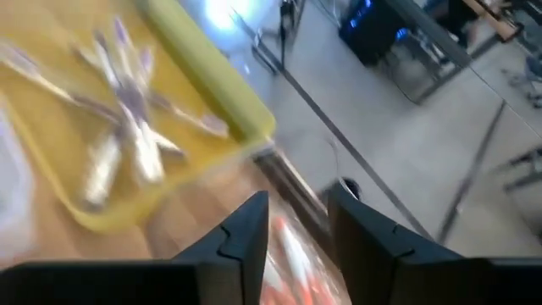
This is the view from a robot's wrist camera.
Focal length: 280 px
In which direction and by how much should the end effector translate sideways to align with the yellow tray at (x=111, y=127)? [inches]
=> Left 6.6 inches
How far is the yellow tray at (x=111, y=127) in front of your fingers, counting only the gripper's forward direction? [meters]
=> 0.154 meters
